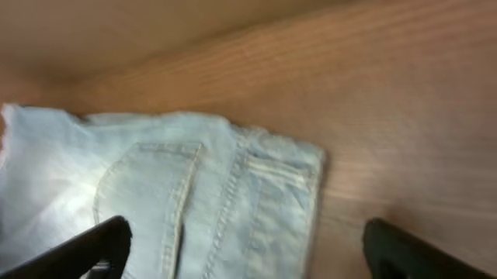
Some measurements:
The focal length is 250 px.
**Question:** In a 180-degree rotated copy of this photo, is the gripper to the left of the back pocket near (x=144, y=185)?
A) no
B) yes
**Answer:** B) yes

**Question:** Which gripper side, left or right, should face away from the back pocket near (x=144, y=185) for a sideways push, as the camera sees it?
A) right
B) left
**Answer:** A) right

